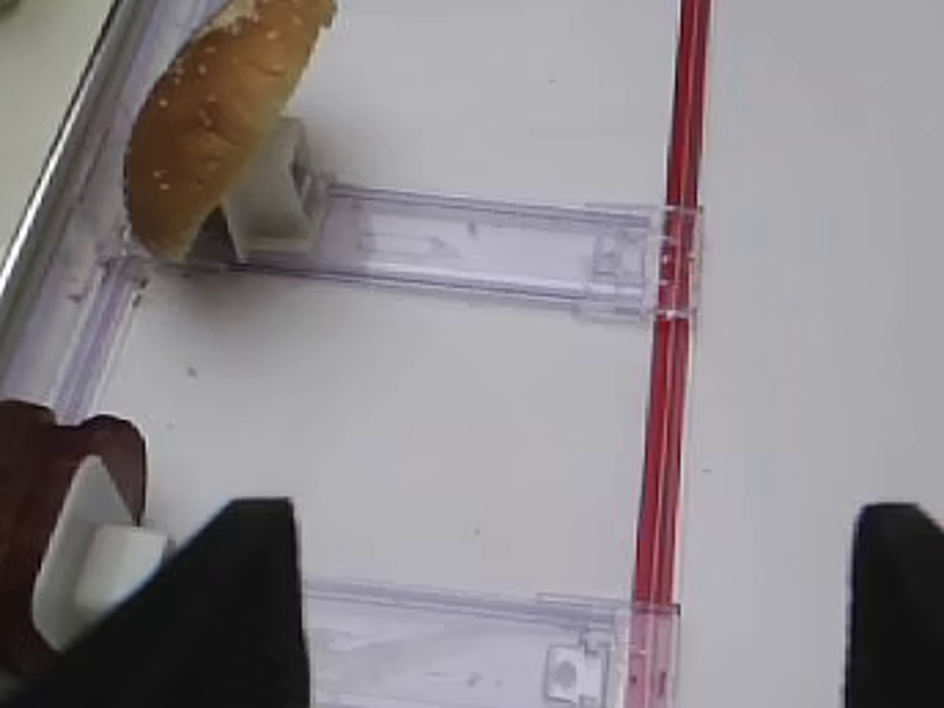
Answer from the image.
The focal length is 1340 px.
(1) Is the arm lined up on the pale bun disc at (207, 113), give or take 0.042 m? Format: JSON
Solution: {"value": false}
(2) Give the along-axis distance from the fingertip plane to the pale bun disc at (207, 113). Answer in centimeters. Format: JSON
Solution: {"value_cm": 22.9}
